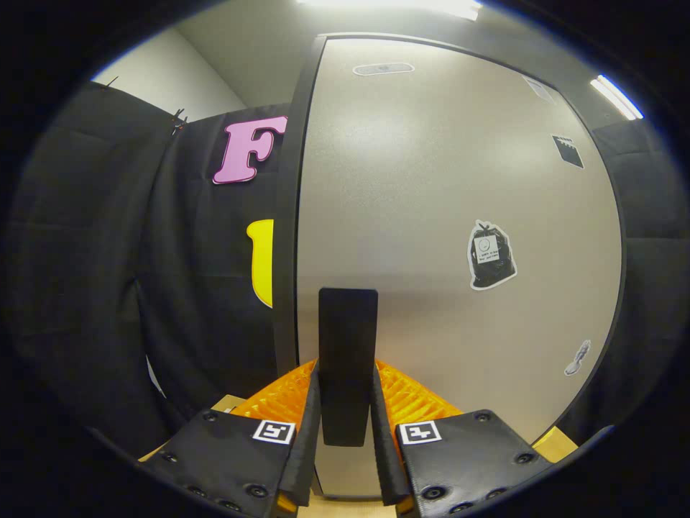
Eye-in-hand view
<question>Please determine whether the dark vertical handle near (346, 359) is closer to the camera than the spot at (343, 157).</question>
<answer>Yes.</answer>
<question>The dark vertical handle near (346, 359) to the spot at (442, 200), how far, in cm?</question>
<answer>That's roughly 13.3 centimeters.</answer>
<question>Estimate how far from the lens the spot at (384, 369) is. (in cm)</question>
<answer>It's about 12.0 centimeters away.</answer>
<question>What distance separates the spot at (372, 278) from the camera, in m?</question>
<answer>Depth: 0.151 meters.</answer>
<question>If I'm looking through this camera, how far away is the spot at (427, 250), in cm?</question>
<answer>The depth is 14.8 centimeters.</answer>
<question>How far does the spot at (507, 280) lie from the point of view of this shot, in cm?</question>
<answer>Close to 14.3 centimeters.</answer>
